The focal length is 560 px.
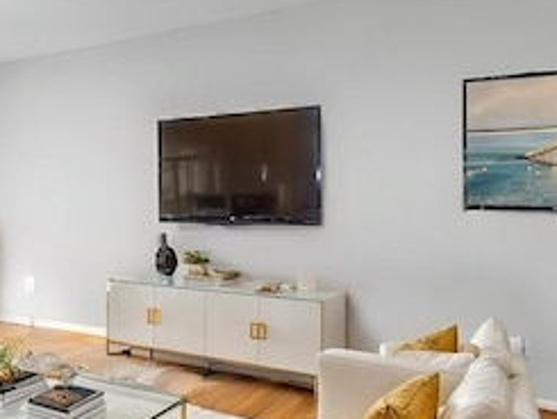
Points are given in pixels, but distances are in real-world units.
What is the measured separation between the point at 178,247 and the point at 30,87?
225 centimetres

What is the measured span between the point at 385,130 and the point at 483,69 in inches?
26.4

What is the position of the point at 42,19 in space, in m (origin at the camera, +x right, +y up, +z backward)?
(-1.84, 1.46, -4.02)

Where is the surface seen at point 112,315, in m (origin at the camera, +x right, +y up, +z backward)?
(-1.34, -0.83, -4.25)

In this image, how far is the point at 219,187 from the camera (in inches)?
168

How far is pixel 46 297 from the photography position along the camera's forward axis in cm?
512

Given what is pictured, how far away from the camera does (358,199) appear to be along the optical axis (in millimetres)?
3921

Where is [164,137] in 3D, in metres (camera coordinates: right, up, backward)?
(-0.97, 0.59, -4.45)

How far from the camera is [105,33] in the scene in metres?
4.43

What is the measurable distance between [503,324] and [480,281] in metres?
0.28

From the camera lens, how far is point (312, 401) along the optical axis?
3.62 m

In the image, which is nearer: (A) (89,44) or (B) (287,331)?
(B) (287,331)

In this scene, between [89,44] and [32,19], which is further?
[89,44]

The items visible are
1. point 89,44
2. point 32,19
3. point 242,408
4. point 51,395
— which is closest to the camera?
point 51,395

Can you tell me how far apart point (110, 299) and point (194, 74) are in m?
1.92

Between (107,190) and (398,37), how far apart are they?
8.82ft

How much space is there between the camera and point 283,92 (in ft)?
13.5

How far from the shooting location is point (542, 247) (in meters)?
3.50

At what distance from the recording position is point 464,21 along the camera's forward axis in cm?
361

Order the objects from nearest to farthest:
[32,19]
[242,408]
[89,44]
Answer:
[242,408], [32,19], [89,44]

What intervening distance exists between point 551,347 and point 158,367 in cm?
255

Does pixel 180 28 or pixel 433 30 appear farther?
pixel 180 28

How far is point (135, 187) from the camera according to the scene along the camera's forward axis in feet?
15.3
